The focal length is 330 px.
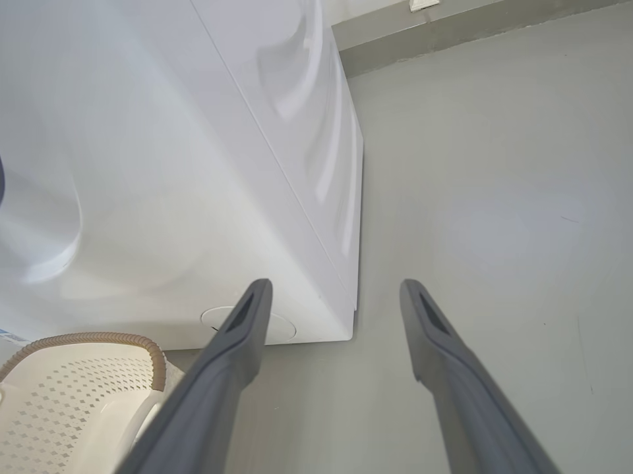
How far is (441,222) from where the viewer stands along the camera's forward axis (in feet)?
1.475

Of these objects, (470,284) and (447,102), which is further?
(447,102)

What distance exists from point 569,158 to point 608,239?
14.4 cm

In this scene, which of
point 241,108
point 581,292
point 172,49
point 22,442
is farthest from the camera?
point 22,442

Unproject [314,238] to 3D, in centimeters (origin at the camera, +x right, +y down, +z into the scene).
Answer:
(-0.1, 0.1, 29.8)

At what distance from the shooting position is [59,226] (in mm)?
267

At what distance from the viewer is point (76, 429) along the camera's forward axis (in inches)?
17.61

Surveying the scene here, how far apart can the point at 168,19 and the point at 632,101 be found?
63.3 centimetres

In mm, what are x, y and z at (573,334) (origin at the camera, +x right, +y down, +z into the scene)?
(254, 97, 304)

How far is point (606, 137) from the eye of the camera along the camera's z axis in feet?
1.409

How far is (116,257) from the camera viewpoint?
0.269 meters

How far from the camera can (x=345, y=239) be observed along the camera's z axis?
394 millimetres

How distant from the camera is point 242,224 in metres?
0.220

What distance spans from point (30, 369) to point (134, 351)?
0.599 ft

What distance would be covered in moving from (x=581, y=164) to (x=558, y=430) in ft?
1.136

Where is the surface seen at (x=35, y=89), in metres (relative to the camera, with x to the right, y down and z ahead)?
(-0.138, -0.073, 0.155)

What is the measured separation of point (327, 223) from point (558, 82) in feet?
1.723

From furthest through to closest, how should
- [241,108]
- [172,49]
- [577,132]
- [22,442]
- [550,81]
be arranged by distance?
[550,81], [577,132], [22,442], [241,108], [172,49]

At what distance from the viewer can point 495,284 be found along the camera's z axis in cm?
36.6

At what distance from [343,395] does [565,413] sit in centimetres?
20.8

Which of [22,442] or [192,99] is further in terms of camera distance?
[22,442]

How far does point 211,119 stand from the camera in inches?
6.88

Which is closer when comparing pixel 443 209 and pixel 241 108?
pixel 241 108
